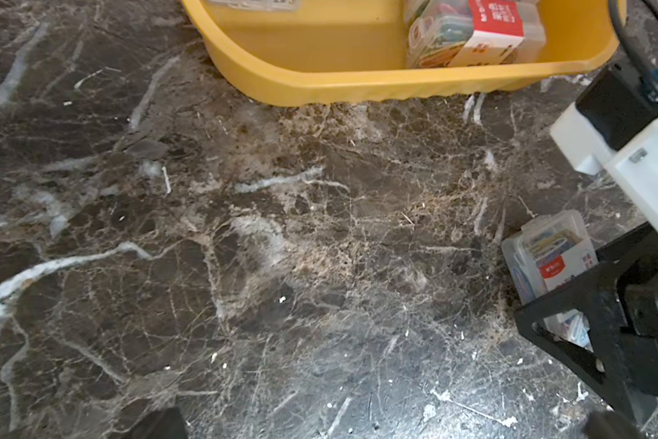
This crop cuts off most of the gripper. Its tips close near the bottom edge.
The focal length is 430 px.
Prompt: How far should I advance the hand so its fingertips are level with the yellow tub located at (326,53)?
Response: around 0.188 m

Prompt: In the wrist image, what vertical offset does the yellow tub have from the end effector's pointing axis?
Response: up 0.042 m

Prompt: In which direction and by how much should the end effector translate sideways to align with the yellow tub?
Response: left 0.032 m

